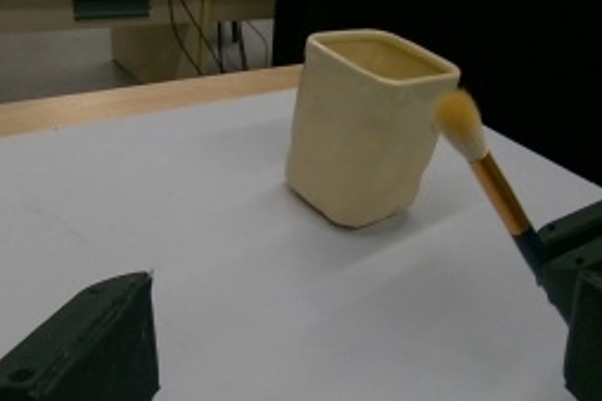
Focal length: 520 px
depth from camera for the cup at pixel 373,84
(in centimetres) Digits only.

29.1

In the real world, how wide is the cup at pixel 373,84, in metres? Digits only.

0.094

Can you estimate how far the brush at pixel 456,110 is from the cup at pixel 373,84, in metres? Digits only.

0.162

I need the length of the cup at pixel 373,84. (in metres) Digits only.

0.136

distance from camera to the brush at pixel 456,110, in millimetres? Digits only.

140

